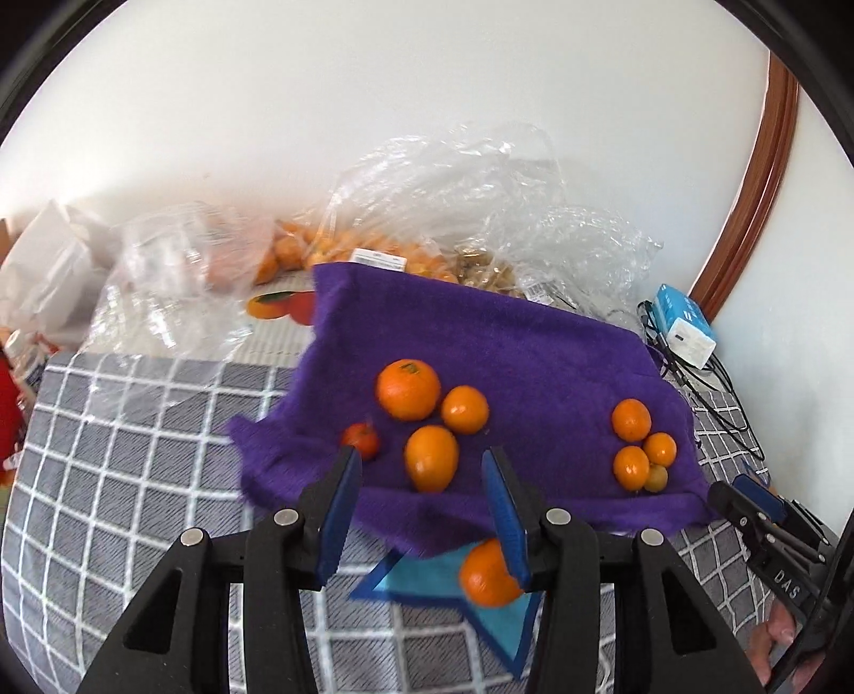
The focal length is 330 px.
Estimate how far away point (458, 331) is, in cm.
30.2
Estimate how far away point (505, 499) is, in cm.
8.6
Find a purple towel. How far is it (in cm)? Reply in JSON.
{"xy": [553, 372], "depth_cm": 29.3}
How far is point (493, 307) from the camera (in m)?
0.305
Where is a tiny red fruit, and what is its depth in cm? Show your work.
Position in the image: (363, 437)
Edge pixels: (347, 428), (378, 451)
Apparent size = sqrt((378 - 347)^2 + (451 - 428)^2) = 39 px
Actual size ≈ 2.3 cm
Depth = focal length * actual size / apparent size = 330 * 2.3 / 39 = 19.5 cm
